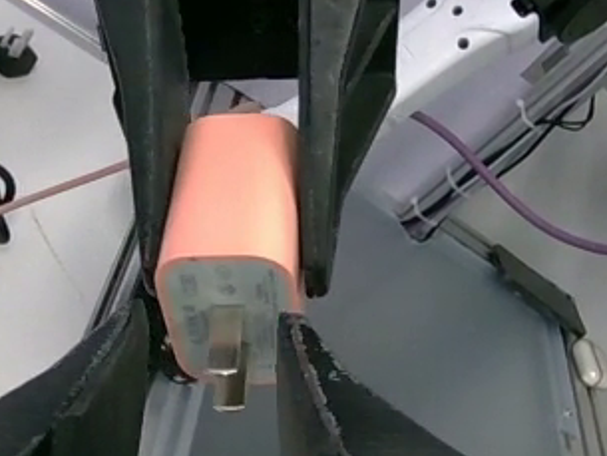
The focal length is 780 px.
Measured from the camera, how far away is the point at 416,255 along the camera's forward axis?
89.8cm

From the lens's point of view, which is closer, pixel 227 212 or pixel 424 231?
pixel 227 212

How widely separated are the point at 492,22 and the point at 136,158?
15.28 inches

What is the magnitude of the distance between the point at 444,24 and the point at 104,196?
1.015 feet

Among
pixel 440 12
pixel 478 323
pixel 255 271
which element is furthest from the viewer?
pixel 478 323

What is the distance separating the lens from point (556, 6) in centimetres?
49.1

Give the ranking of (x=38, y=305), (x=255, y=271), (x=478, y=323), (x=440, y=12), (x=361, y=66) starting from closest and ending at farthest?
(x=255, y=271)
(x=361, y=66)
(x=440, y=12)
(x=38, y=305)
(x=478, y=323)

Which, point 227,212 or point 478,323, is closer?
point 227,212

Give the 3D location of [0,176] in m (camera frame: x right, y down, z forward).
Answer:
(-0.207, -0.035, 0.517)

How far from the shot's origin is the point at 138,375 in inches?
4.87

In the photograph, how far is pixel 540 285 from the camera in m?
1.00

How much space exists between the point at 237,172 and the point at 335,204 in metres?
0.02

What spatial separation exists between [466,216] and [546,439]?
0.30 m

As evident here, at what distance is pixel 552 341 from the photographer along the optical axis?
97.2 cm

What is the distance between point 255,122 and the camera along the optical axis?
0.16m

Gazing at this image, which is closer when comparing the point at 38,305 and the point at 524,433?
the point at 38,305

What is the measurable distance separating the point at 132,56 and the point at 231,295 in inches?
2.06

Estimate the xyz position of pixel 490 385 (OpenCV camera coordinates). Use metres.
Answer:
(0.195, 0.165, 0.832)

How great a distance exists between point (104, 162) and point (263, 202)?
21.56 inches

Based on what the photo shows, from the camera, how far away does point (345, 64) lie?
0.16 metres

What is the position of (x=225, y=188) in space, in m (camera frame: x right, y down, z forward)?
(-0.015, -0.008, 0.152)

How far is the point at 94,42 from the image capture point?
79.8 centimetres

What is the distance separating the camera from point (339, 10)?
154mm
